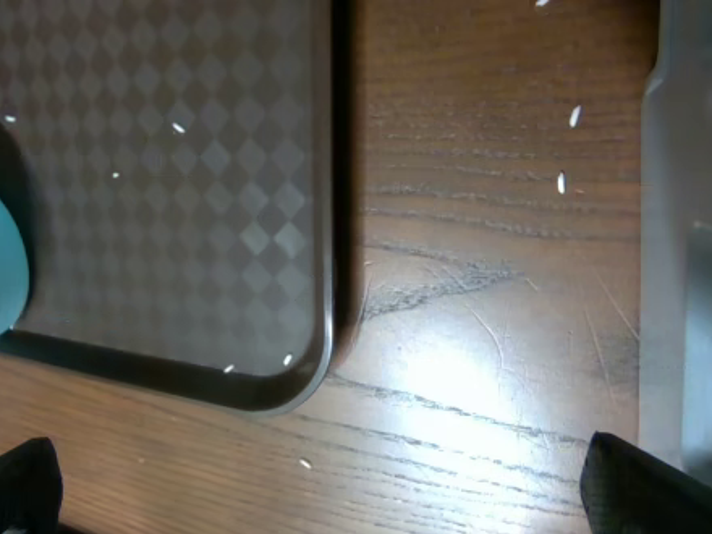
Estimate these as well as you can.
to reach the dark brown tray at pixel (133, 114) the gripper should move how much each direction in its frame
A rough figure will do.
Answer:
Left 4 in, up 2 in, forward 7 in
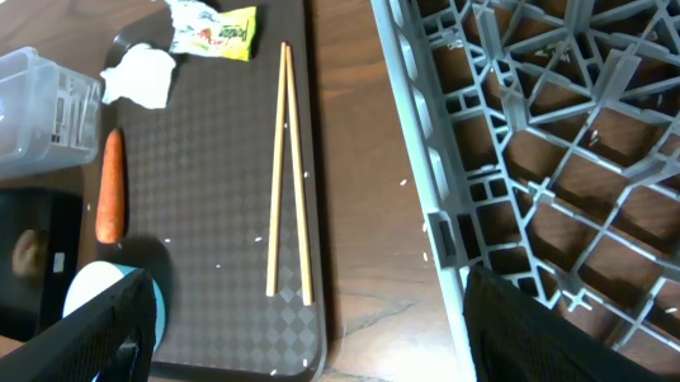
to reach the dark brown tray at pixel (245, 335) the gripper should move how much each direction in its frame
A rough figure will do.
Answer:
Left 3 in, down 9 in, forward 8 in
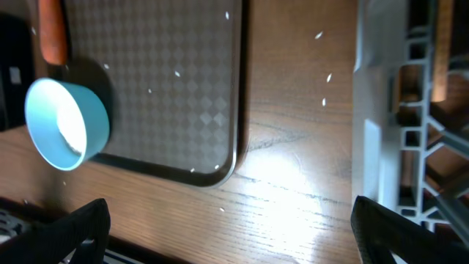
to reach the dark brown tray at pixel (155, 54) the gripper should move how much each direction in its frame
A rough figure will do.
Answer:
Left 4 in, up 1 in, forward 9 in
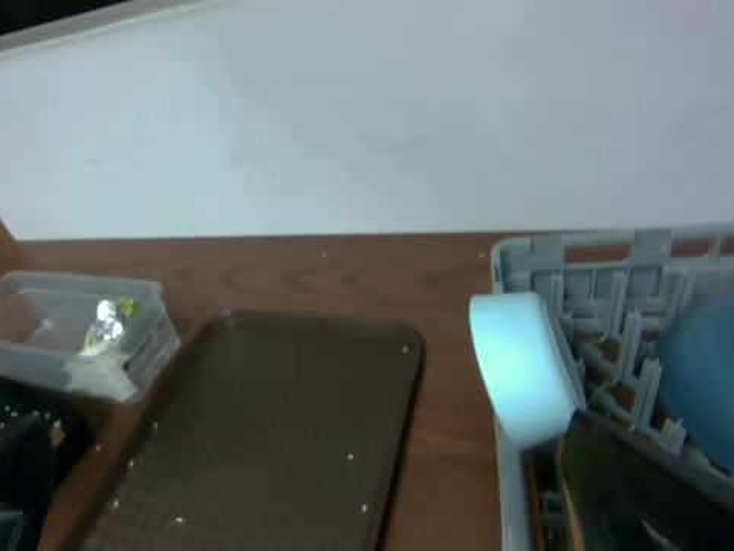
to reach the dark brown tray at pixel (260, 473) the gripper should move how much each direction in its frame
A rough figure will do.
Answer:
Left 2 in, down 12 in, forward 12 in
